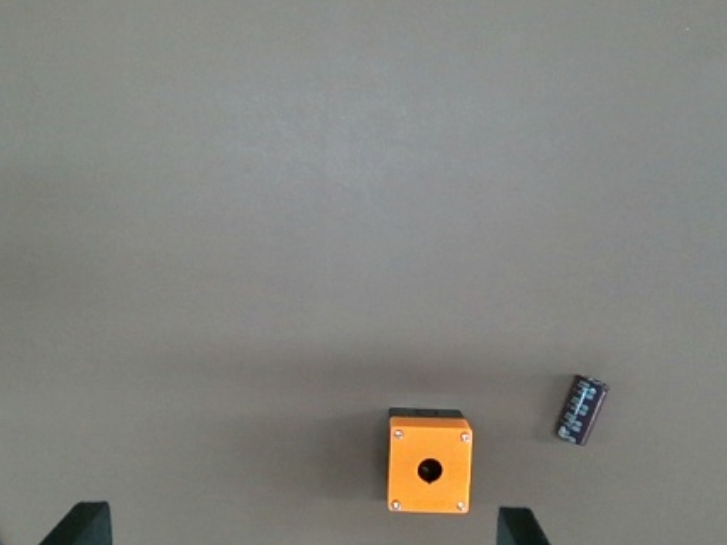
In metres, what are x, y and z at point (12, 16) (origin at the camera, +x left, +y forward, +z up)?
(0.330, 0.613, 0.241)

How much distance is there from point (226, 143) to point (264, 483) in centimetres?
33.4

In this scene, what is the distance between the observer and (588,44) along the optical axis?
24.27 inches

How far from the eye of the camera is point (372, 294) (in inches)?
24.95

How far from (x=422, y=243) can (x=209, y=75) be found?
255 mm

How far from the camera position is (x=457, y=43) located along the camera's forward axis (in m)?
0.616

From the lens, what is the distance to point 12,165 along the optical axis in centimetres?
62.3

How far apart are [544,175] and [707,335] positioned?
22.3 cm

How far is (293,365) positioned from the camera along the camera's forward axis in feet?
2.095

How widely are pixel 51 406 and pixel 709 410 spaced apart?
648 mm

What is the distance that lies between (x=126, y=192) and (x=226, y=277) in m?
0.125

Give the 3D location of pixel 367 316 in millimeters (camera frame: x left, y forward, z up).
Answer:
(-4, 635, -43)

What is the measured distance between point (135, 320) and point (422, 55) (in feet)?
1.223

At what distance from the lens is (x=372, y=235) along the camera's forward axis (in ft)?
2.065

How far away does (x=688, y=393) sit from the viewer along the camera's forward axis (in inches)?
25.27

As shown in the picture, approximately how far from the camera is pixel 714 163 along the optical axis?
2.051 feet

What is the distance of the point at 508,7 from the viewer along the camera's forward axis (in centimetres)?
61.4

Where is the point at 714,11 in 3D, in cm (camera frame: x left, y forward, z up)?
(-32.6, 61.4, 24.3)
